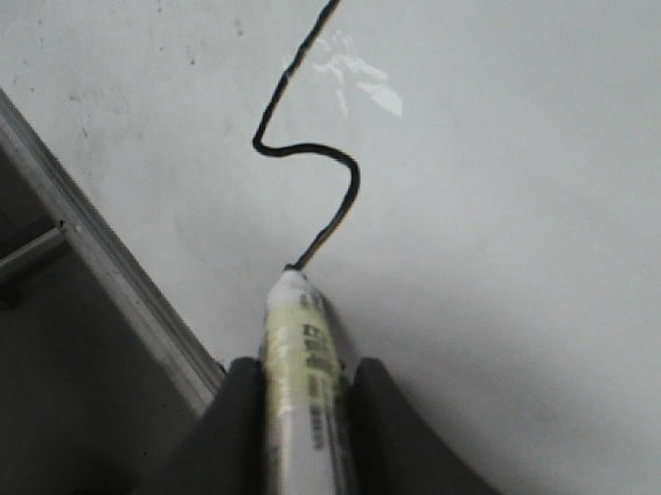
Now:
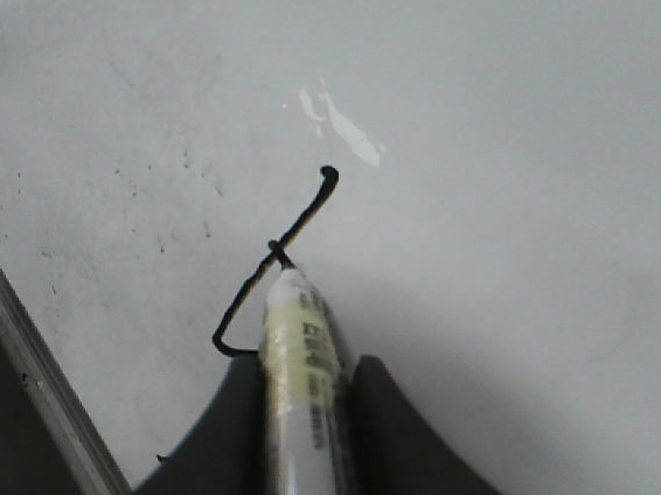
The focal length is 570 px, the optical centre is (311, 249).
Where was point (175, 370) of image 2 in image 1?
[215, 186]
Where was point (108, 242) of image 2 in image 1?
[136, 68]
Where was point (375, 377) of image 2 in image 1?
on the gripper
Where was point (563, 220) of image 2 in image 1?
out of view
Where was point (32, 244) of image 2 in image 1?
[59, 91]
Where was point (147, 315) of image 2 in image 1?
[183, 136]
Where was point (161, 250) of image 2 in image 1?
[193, 63]
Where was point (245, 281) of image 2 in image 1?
[284, 74]
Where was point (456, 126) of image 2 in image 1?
out of view
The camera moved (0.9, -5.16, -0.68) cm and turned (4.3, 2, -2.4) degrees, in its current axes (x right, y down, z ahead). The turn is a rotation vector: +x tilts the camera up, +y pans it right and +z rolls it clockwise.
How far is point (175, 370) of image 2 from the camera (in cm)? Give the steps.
Match in image 1: (215, 186)
Lens distortion: small
Without the rotation = (215, 186) rotated by (-4.3, -2, 2.4) degrees = (197, 224)
Shift in y = 224 - 370 = -146 px
Pixels from centre = 224 - 249 = -25 px
Depth = (focal length * move down - pixels from centre * move ahead) / shift = (570 * (-5.16) - (-25) * (-0.68)) / (-146) = (-2941.2 - 17) / (-146) = -2958.2 / (-146) = 20.3 cm
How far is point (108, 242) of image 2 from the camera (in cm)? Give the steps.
Match in image 1: (136, 68)
Lens distortion: small
Without the rotation = (136, 68) rotated by (-4.3, -2, 2.4) degrees = (125, 105)
Shift in y = 105 - 242 = -137 px
Pixels from centre = 105 - 249 = -144 px
Depth = (focal length * move down - pixels from centre * move ahead) / shift = (570 * (-5.16) - (-144) * (-0.68)) / (-137) = (-2941.2 - 97.92) / (-137) = -3039.12 / (-137) = 22.2 cm
